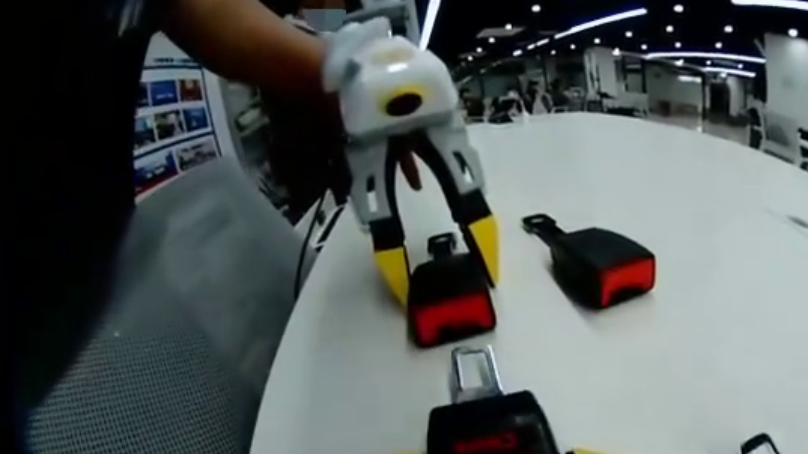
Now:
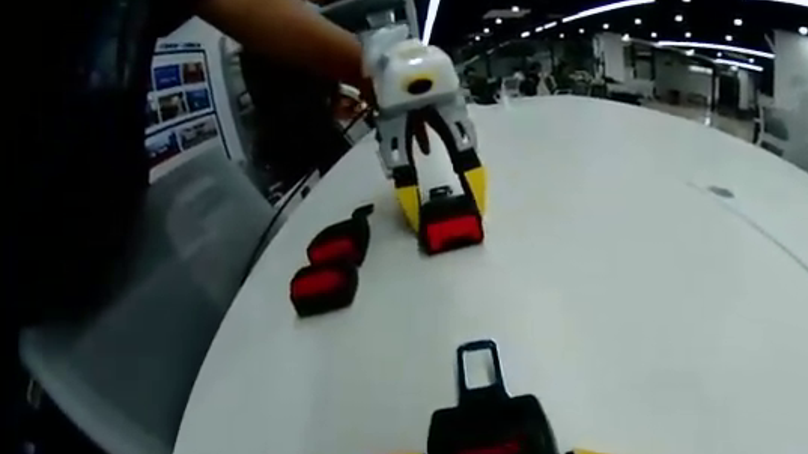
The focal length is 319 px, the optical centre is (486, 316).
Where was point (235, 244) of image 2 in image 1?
[256, 284]
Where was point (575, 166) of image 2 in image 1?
[660, 191]
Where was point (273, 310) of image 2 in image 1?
[353, 398]
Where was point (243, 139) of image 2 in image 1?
[243, 161]
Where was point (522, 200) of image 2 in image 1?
[644, 234]
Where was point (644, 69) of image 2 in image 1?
[635, 82]
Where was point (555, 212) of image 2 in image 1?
[690, 251]
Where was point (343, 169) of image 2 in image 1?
hidden
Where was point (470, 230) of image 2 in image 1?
[640, 278]
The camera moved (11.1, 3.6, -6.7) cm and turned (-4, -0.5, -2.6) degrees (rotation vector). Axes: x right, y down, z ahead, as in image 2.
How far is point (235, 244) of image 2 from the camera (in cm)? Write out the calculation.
Same point in image 1: (256, 284)
Lens distortion: too large to triangulate
Depth by eye ≈ 31.1 cm
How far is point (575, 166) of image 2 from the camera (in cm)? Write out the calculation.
Same point in image 1: (660, 191)
Lens distortion: too large to triangulate
Depth by eye ≈ 39.6 cm
